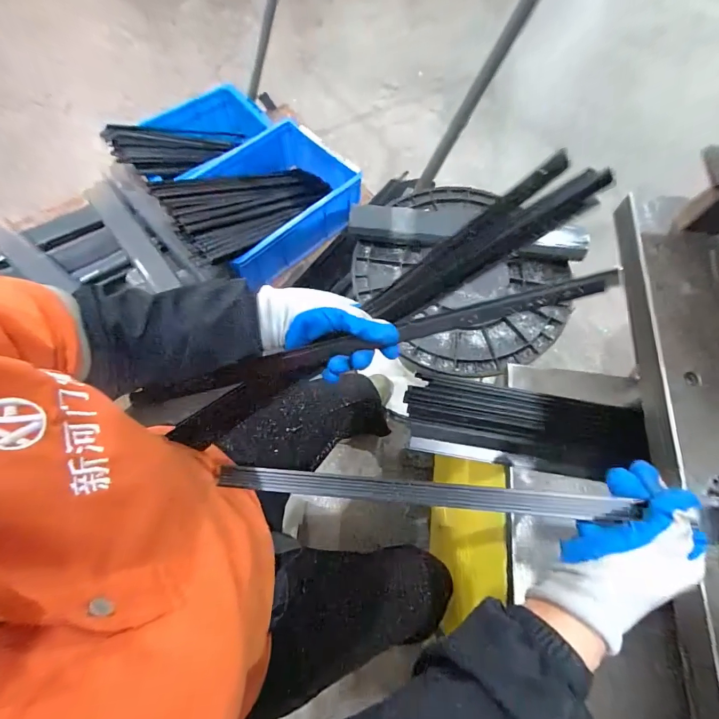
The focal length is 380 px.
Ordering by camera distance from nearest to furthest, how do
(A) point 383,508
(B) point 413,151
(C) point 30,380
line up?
1. (C) point 30,380
2. (A) point 383,508
3. (B) point 413,151

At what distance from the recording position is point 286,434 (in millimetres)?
574

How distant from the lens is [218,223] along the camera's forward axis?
1032 millimetres

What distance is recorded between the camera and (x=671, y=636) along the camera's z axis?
0.409m

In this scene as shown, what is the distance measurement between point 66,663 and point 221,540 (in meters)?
0.110

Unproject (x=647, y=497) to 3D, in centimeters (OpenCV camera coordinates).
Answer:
(22.4, 10.8, 29.6)

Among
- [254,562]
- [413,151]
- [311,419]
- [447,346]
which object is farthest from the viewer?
[413,151]

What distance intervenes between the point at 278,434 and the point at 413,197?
0.674m

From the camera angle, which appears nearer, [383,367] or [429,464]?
[429,464]

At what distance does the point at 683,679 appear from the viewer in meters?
0.390

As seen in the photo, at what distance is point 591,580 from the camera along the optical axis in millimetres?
262

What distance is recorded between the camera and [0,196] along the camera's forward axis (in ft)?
5.751

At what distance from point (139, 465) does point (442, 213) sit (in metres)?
0.764

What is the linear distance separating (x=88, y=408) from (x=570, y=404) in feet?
1.613

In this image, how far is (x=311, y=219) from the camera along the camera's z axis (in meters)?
1.131

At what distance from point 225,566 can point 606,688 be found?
44.9 centimetres

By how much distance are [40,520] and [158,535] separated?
0.059 meters

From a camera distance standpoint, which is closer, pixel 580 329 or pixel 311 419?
pixel 311 419

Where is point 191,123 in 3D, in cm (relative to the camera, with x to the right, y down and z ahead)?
(-58.8, -82.5, 132.9)

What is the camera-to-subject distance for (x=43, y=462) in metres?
0.198

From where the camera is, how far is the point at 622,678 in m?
0.415

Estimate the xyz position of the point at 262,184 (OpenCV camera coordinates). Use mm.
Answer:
(-302, -542, 1179)

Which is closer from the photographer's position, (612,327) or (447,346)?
(447,346)
